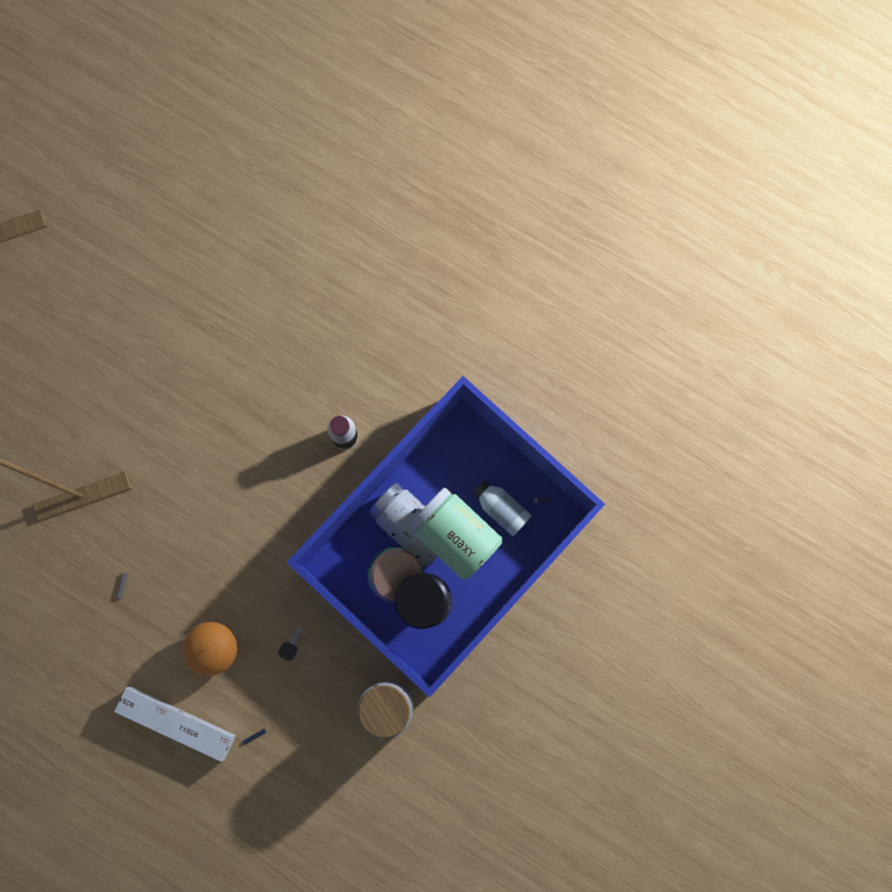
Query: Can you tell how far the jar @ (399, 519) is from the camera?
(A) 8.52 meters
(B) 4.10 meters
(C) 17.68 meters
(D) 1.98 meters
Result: (D) 1.98 meters
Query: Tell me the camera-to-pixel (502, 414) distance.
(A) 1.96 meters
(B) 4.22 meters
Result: (A) 1.96 meters
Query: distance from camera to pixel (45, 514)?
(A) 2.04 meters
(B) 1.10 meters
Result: (A) 2.04 meters
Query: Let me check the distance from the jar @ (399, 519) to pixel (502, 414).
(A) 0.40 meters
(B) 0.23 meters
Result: (B) 0.23 meters
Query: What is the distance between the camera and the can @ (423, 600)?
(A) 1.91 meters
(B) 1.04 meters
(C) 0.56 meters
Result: (A) 1.91 meters
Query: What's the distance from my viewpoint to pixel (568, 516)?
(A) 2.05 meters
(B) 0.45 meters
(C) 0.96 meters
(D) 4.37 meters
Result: (A) 2.05 meters
